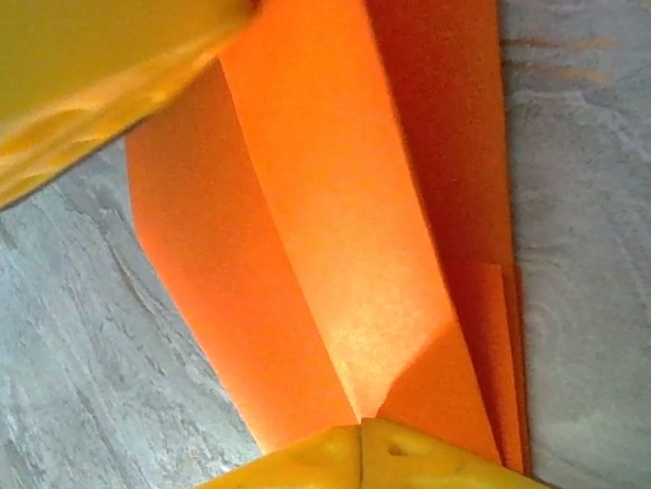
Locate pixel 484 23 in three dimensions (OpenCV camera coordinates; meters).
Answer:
(0.019, -0.027, 0.070)

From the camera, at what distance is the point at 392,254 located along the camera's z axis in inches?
3.23

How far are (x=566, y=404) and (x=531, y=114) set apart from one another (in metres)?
0.035

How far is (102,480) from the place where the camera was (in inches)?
7.36

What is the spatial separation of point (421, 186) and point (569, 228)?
1.9 cm

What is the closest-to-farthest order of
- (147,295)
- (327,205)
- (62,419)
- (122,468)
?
(327,205), (147,295), (122,468), (62,419)

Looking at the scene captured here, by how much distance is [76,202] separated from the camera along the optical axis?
168mm

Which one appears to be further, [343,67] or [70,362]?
[70,362]

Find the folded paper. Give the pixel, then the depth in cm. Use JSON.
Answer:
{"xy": [323, 213], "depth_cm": 8.9}

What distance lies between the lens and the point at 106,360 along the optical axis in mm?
170

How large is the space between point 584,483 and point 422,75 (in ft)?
0.179

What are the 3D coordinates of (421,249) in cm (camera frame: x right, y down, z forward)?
(1.3, 0.1, 7.8)

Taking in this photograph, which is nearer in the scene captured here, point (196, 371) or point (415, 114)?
point (415, 114)

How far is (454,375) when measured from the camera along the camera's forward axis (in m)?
0.079

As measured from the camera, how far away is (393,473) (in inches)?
2.91

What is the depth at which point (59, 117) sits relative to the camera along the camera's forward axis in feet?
0.218

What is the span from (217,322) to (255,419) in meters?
0.021

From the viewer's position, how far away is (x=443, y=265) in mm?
78
